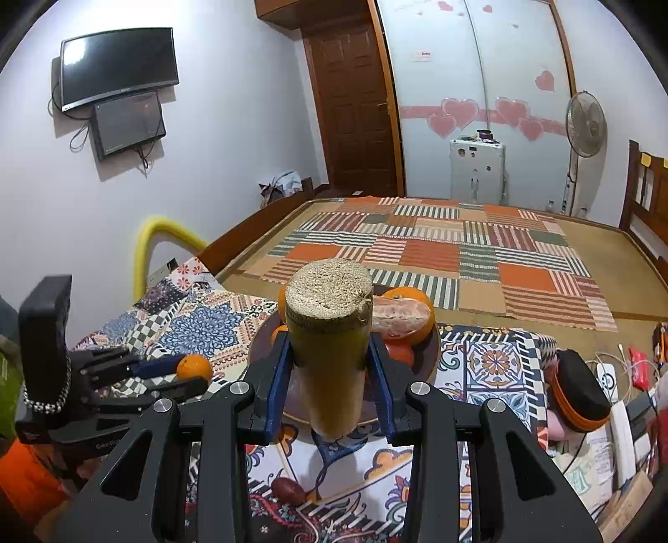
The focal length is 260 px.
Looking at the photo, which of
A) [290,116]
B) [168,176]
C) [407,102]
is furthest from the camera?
[290,116]

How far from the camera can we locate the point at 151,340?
0.335 m

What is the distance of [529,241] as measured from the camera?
72.8cm

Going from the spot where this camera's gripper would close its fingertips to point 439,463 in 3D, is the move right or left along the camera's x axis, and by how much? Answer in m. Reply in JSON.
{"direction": "right", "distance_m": 0.026}

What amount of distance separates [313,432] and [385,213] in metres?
1.029

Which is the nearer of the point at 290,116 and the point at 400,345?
the point at 400,345

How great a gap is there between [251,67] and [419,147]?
1555 mm

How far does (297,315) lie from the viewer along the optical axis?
0.091 metres

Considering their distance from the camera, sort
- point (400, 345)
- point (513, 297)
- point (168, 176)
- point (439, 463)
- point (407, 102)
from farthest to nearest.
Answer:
point (407, 102) > point (168, 176) > point (513, 297) > point (400, 345) > point (439, 463)

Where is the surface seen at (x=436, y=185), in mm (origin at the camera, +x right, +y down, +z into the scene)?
(894, -745, 1863)

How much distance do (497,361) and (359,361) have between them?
0.206m

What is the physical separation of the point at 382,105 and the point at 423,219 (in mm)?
1871

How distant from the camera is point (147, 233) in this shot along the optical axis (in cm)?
110.0

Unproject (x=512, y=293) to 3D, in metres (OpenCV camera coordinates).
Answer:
(0.486, 0.041, 0.546)

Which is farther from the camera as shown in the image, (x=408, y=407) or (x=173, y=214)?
(x=173, y=214)

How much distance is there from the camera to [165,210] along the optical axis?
1.220 metres

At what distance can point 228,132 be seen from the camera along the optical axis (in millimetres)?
1555

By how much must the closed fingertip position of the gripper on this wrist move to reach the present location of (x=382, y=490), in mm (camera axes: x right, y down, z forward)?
(41, 125, 14)

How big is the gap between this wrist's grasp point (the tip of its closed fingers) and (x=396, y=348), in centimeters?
9.1

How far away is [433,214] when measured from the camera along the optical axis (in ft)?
3.362

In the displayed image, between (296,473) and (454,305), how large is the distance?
1.724 feet

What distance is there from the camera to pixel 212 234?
5.174 ft

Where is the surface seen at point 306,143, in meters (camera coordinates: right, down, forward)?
(-0.218, -1.447, 2.517)

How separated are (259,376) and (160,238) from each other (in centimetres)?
145.8

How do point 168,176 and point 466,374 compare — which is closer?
point 466,374

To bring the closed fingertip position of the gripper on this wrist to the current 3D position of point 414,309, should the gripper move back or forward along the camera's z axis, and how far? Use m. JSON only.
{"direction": "forward", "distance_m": 0.072}

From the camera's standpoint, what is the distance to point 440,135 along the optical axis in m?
1.627
